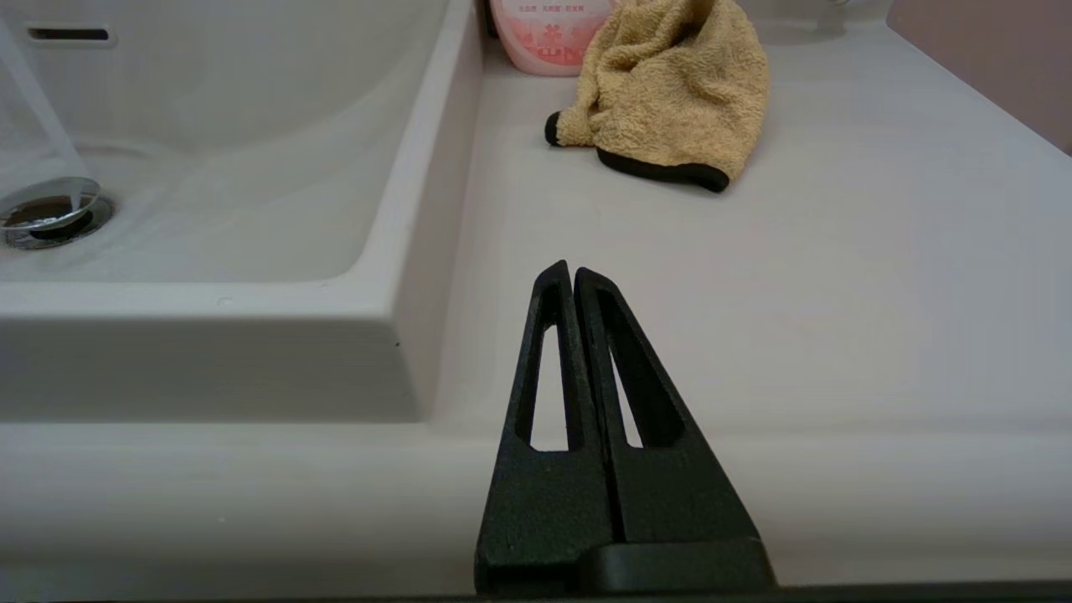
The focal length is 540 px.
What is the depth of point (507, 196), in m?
0.30
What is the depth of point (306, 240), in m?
0.33
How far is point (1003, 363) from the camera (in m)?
0.22
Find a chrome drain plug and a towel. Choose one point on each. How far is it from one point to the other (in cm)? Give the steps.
Chrome drain plug: pixel (57, 210), depth ≈ 37.6 cm
Towel: pixel (667, 110), depth ≈ 31.9 cm
Offset in the image plane ≈ 41.7 cm
Depth offset = 37.6 - 31.9 = 5.7 cm
Straight-line distance = sqrt(offset in the image plane^2 + depth offset^2) = sqrt(41.7^2 + 5.7^2) = 42.1 cm
